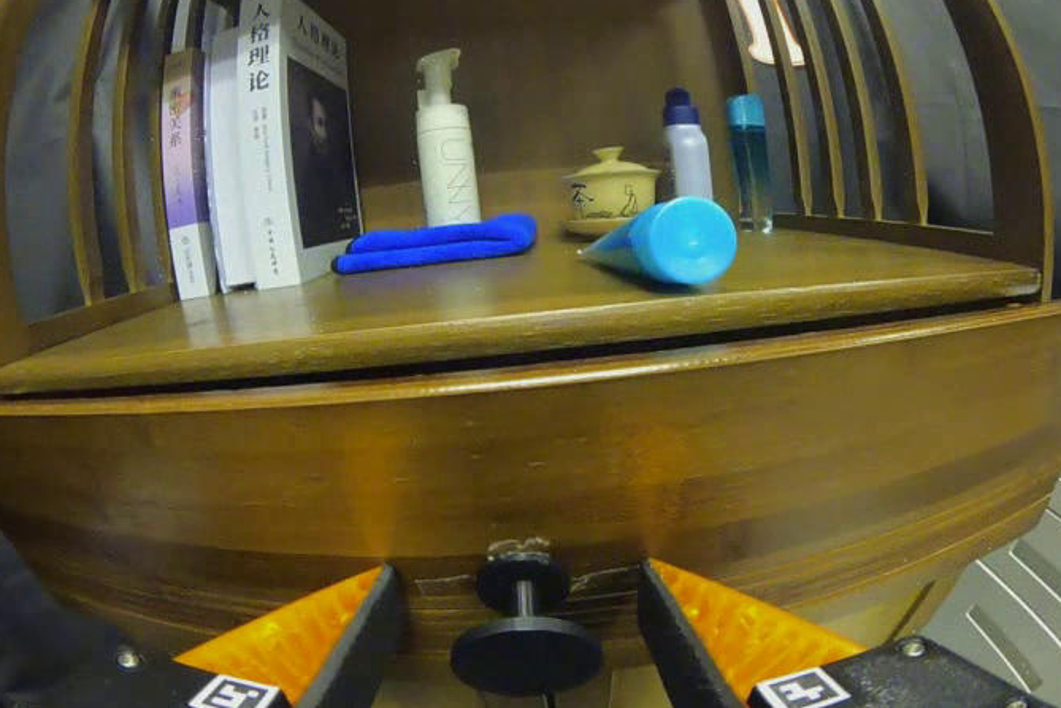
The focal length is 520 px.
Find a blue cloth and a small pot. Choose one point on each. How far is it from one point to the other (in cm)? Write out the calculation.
Blue cloth: at (501, 235), depth: about 33.3 cm
Small pot: at (614, 184), depth: about 35.8 cm
Offset in the image plane: about 9.8 cm
Depth offset = 35.8 - 33.3 = 2.5 cm
Distance = sqrt(offset in the image plane^2 + depth offset^2) = sqrt(9.8^2 + 2.5^2) = 10.1 cm
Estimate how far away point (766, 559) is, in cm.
14.3
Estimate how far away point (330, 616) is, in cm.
11.1
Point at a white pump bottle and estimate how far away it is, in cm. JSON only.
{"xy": [438, 116], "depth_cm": 35.6}
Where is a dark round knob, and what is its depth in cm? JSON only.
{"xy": [530, 653], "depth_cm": 10.8}
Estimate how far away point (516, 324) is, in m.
0.15
